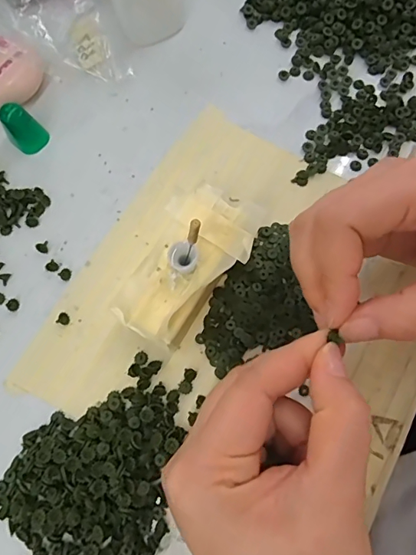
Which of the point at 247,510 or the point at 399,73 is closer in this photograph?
the point at 247,510

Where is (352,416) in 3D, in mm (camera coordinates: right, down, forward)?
(52, 49, 159)

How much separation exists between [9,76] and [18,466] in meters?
0.221

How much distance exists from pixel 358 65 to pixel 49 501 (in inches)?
12.28

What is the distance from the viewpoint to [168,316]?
217 mm

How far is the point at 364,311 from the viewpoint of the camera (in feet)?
0.576

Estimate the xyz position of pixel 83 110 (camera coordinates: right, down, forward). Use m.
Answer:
(-0.080, -0.109, 0.281)

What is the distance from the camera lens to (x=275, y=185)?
26.8 cm

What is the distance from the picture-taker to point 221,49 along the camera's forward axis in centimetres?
29.1

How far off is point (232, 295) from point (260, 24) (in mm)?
193

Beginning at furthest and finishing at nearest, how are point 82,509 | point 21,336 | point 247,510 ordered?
point 21,336, point 82,509, point 247,510

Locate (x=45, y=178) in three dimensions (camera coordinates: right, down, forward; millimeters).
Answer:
(-99, -61, 270)

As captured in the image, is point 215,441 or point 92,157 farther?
point 92,157

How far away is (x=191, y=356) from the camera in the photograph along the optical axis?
0.803 feet

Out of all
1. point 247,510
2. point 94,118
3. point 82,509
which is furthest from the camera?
point 94,118

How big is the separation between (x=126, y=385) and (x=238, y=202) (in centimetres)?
12.3

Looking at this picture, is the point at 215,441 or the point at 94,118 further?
the point at 94,118

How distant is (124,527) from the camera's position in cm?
22.0

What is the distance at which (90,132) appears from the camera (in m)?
0.279

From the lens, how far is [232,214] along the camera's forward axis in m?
0.228

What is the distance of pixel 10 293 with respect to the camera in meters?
0.255

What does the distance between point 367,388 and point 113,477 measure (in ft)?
0.452

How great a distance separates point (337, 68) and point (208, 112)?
92 millimetres
